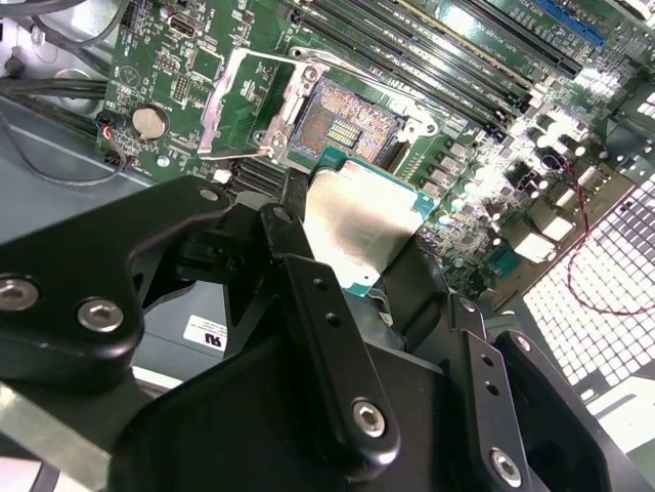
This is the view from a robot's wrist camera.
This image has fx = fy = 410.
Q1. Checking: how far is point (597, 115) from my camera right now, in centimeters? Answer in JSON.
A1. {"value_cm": 25.0}

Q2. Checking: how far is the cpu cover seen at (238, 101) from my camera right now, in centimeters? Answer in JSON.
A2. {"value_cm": 25.1}

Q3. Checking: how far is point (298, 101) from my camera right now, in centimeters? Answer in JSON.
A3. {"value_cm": 24.4}

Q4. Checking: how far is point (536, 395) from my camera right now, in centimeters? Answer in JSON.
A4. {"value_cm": 10.0}

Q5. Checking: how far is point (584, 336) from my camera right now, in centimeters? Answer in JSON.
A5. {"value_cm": 23.3}

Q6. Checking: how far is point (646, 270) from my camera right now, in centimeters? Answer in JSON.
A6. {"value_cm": 22.1}

